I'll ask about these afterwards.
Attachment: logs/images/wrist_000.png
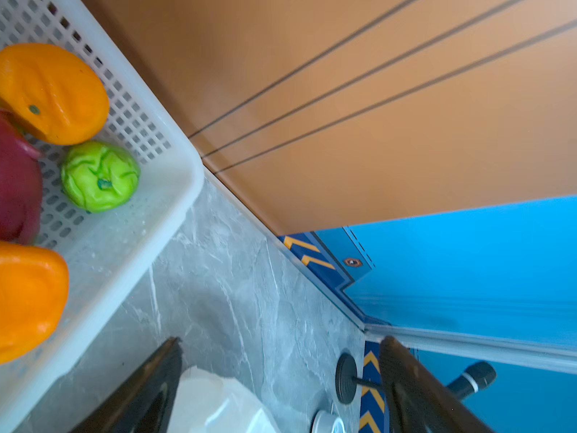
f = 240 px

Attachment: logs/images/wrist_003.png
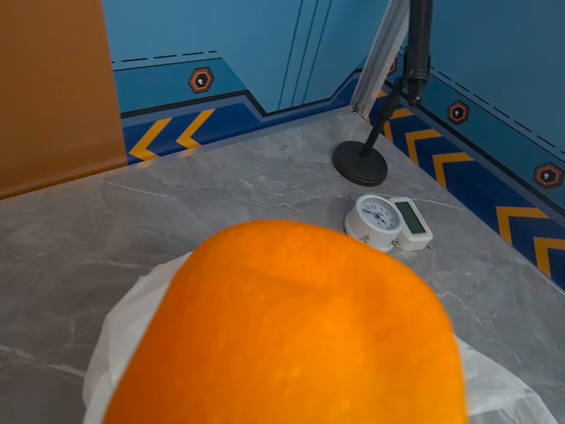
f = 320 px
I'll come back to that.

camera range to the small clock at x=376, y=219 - 0.51 m
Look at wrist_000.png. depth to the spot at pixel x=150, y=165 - 0.27 m
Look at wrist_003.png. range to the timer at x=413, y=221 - 0.54 m
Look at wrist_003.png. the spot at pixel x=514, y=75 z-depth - 0.58 m
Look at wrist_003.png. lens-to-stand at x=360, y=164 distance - 0.63 m
